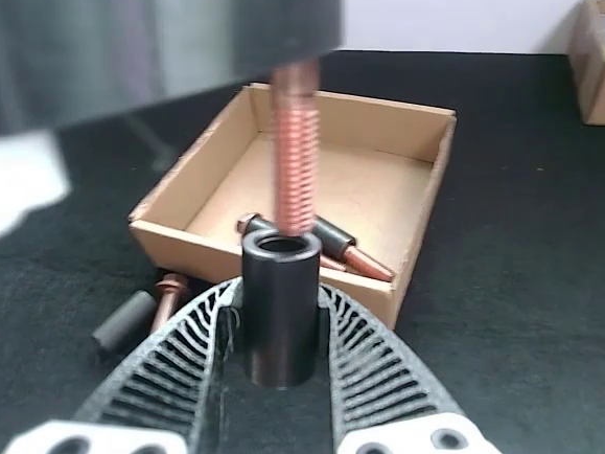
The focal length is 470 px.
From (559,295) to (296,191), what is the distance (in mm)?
209

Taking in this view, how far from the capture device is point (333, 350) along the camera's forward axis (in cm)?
10.5

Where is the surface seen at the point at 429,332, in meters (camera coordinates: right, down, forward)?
(0.068, 0.056, 0.259)

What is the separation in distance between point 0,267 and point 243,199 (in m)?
0.172

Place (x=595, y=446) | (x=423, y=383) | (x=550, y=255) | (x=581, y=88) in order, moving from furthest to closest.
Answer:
(x=581, y=88) > (x=550, y=255) > (x=595, y=446) > (x=423, y=383)

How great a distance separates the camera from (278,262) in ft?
0.360

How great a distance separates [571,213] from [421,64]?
0.218m

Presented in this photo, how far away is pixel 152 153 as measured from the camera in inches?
15.57

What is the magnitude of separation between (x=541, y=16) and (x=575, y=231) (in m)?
0.217

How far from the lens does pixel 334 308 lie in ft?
0.395

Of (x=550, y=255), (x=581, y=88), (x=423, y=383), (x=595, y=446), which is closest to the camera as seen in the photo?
(x=423, y=383)

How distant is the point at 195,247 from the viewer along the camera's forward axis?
0.864 ft

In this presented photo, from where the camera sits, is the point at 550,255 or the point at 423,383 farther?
the point at 550,255

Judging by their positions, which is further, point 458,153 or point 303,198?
point 458,153

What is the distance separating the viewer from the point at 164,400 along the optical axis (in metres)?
0.088

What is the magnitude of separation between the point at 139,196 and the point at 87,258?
0.063 metres

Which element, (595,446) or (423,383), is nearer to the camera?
(423,383)

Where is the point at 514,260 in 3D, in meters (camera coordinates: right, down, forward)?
(0.125, 0.020, 0.284)

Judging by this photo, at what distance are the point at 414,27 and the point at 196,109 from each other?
0.703 feet

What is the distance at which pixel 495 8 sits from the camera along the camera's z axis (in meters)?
0.409

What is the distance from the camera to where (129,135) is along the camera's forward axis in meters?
0.417

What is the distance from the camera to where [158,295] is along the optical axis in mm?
295

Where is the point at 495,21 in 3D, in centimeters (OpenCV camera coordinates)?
(16.9, -18.0, 41.6)
